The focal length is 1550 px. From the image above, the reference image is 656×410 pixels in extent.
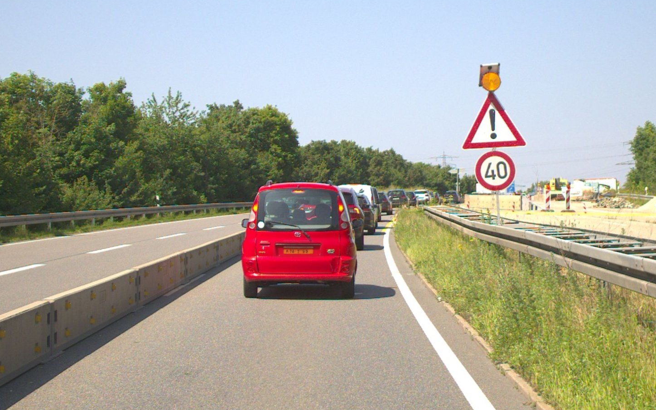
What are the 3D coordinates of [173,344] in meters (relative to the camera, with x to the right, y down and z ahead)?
(-1.55, 1.39, 15.56)

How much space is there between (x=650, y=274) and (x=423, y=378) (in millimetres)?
2043

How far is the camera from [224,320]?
741 inches

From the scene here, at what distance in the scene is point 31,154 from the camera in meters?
59.6

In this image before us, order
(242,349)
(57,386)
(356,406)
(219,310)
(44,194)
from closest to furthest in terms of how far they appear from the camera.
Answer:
(356,406) → (57,386) → (242,349) → (219,310) → (44,194)

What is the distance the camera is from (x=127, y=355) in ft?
47.6

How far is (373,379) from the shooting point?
12828 mm

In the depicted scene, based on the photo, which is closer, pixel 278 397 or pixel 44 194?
pixel 278 397

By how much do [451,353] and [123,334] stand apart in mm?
3828

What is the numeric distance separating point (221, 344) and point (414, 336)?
2163 mm

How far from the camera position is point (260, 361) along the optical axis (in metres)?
14.1

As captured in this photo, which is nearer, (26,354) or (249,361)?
(26,354)

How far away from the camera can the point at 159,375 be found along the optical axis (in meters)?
12.9

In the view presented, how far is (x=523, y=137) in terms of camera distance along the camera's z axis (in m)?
27.8

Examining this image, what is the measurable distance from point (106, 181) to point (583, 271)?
63.7m

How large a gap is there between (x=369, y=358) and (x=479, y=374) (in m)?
1.50

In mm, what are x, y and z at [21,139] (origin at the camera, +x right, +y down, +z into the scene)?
(-11113, -2369, 56382)

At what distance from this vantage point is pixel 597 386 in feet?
33.9

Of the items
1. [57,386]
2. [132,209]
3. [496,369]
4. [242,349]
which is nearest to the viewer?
[57,386]

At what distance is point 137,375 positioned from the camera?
1300 centimetres

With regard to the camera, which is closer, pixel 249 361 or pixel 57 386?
pixel 57 386

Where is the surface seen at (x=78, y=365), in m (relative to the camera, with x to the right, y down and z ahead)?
(-2.19, 1.40, 13.62)

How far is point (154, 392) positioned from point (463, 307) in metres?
8.40
